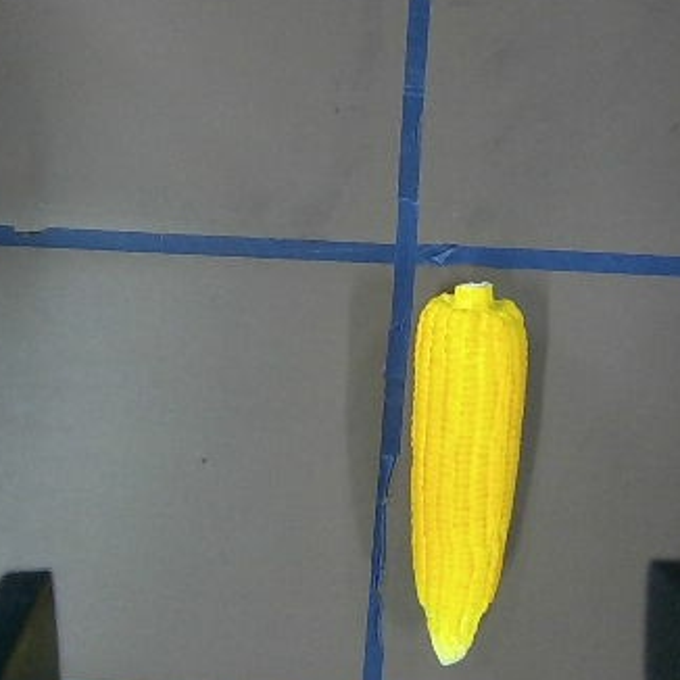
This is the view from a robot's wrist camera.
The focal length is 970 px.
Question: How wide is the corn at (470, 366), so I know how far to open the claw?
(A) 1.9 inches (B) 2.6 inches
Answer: (A)

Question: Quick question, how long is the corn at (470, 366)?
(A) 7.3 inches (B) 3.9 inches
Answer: (A)

